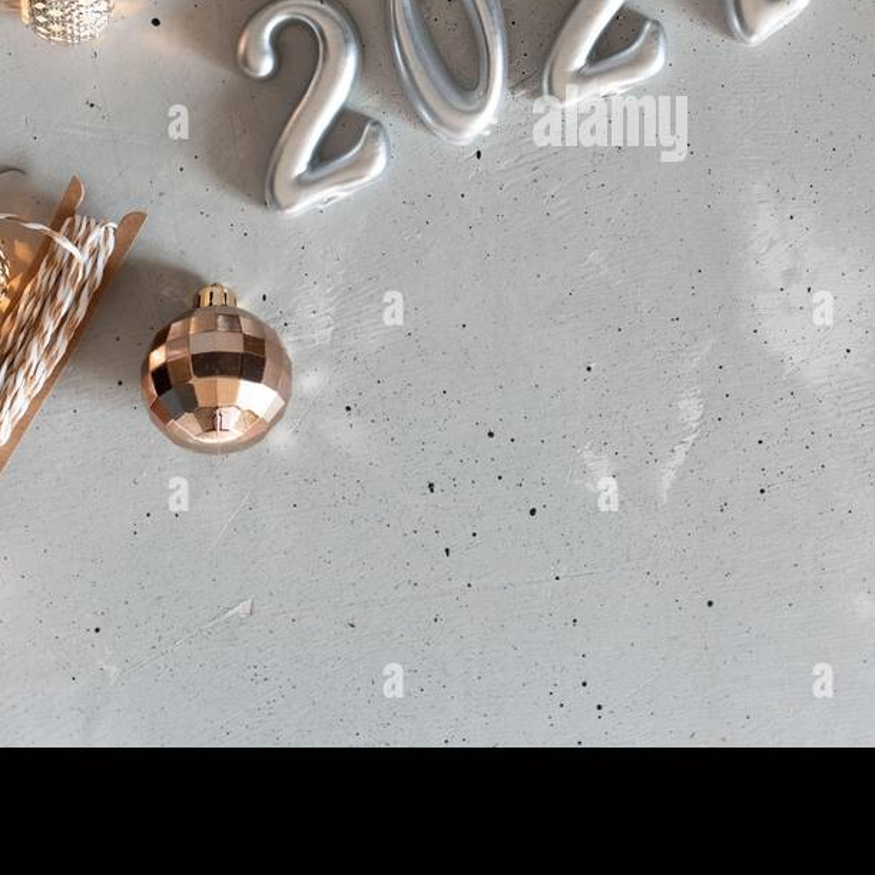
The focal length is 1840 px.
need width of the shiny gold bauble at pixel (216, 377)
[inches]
About 2.5 inches, judging by the image.

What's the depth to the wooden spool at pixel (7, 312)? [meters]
Roughly 0.728 meters.

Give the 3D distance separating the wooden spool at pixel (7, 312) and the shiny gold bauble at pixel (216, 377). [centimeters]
9.6 centimeters or so.

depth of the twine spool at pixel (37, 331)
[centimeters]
Depth: 70.8 centimeters.

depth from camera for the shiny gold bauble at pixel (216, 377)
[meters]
Looks like 0.697 meters.

